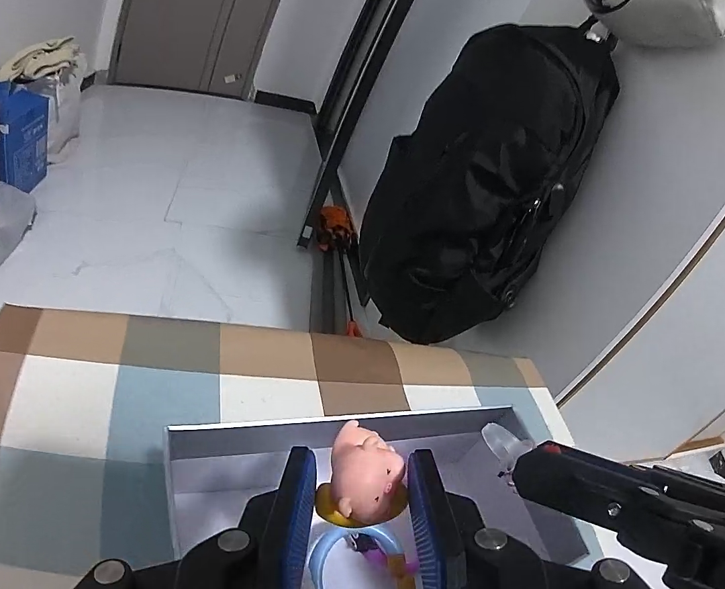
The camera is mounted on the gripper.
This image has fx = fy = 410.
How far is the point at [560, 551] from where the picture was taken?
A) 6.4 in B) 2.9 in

A

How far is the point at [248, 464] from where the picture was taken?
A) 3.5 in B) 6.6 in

B

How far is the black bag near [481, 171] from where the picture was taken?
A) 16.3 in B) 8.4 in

A

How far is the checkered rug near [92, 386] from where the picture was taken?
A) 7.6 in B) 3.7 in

A

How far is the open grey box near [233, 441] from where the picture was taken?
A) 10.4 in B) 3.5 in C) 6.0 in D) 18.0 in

C

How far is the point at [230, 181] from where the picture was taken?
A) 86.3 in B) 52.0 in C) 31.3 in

B

